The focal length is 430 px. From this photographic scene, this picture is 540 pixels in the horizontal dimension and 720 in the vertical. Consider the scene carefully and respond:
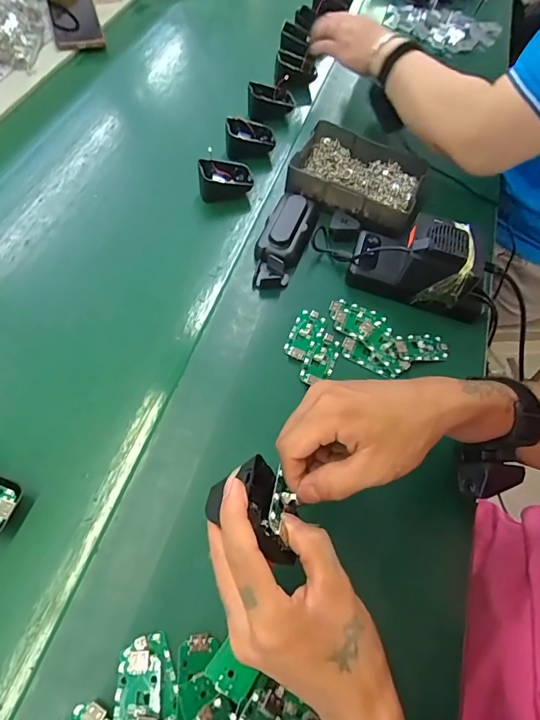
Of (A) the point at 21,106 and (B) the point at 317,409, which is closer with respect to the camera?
(B) the point at 317,409

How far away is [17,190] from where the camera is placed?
0.555 meters

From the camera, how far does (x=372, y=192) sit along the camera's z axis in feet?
1.823

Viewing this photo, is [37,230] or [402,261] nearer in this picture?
[402,261]

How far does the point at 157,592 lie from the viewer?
330mm

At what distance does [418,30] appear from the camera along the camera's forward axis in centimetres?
81.8

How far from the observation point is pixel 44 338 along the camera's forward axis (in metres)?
0.504

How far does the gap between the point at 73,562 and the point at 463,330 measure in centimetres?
44.8

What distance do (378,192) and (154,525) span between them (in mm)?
468

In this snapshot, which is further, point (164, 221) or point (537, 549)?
point (164, 221)

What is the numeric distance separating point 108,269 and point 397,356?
36.8cm

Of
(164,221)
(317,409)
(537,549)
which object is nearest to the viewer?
(317,409)

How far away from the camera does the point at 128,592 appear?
0.329m

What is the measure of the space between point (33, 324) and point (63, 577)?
29.1 cm

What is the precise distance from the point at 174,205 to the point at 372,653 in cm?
50.6

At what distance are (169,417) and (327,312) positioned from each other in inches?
7.98

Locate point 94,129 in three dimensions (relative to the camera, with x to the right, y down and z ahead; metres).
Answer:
(-0.250, -0.327, 0.610)

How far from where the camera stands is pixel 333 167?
576mm

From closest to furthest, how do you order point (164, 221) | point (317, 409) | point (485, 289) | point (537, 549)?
point (317, 409) < point (537, 549) < point (485, 289) < point (164, 221)

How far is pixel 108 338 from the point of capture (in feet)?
1.780

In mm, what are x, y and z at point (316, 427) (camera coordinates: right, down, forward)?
(30, 43, 273)

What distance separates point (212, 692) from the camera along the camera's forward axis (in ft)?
0.961

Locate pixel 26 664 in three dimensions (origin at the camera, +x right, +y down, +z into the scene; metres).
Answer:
(-0.174, 0.217, 0.306)
